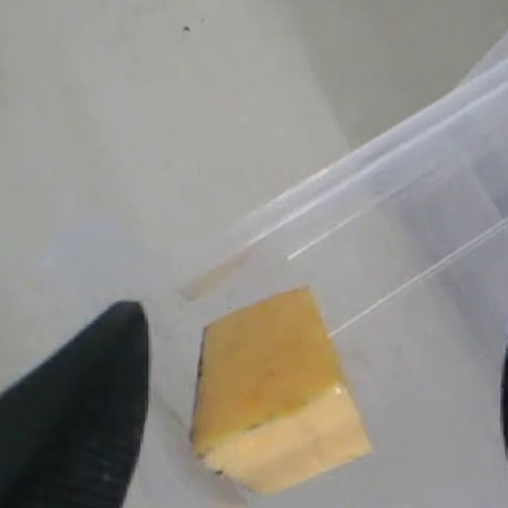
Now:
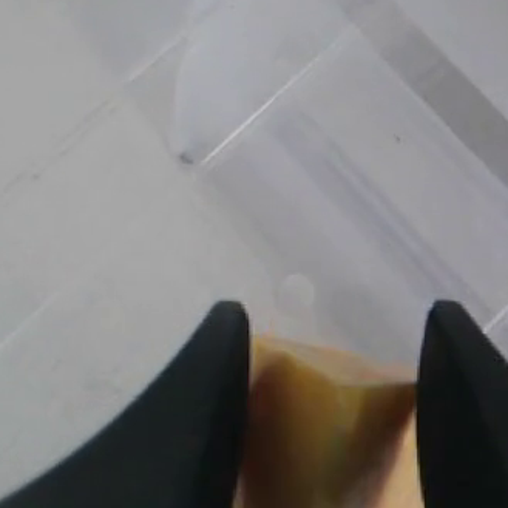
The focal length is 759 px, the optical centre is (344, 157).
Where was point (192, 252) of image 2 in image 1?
[381, 267]
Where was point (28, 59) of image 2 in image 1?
[271, 82]
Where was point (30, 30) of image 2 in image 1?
[274, 58]
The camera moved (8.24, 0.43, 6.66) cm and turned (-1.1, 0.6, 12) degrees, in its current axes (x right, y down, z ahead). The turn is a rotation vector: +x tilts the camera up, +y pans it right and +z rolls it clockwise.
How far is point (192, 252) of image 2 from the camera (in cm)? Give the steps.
In image 1: (381, 267)
Lens distortion: small
With the camera's turn undone = (381, 267) rotated by (1.1, -0.6, -12) degrees = (393, 243)
Shift in x = 393 − 192 = 201 px
Pixels from centre = 393 − 344 = 49 px
Depth = (focal length × move right − pixels from centre × move ahead) ÷ shift = (759 × 8.24 − 49 × 6.66) ÷ 201 = (6254.16 − 326.34) ÷ 201 = 5927.82 ÷ 201 = 29.5 cm
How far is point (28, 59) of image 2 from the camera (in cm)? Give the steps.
In image 1: (271, 82)
Lens distortion: small
With the camera's turn undone = (271, 82) rotated by (1.1, -0.6, -12) degrees = (247, 85)
Shift in x = 247 − 28 = 219 px
Pixels from centre = 247 − 344 = -97 px
Depth = (focal length × move right − pixels from centre × move ahead) ÷ shift = (759 × 8.24 − (-97) × 6.66) ÷ 219 = (6254.16 − (-646.02)) ÷ 219 = 6900.18 ÷ 219 = 31.5 cm
